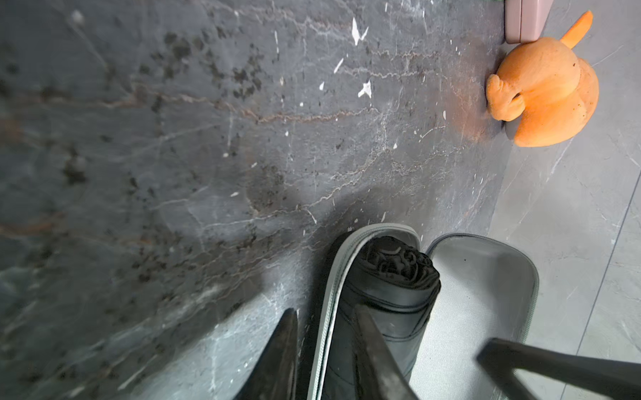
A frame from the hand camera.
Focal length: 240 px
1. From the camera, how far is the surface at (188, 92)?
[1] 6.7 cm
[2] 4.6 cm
[1] 6.7 cm
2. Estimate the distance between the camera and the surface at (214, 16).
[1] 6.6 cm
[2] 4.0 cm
[1] 6.6 cm
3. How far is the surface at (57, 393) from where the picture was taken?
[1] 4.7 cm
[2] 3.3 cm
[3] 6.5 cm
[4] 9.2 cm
[3] 6.5 cm
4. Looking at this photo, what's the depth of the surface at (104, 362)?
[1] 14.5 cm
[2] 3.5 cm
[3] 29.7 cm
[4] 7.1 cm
[4] 7.1 cm
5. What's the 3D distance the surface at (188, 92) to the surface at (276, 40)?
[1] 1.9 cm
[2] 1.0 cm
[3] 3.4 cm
[3] 3.4 cm
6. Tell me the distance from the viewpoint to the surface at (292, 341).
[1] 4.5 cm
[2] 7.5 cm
[2] 7.5 cm
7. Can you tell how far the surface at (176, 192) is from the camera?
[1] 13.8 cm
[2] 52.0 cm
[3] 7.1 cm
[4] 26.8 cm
[3] 7.1 cm
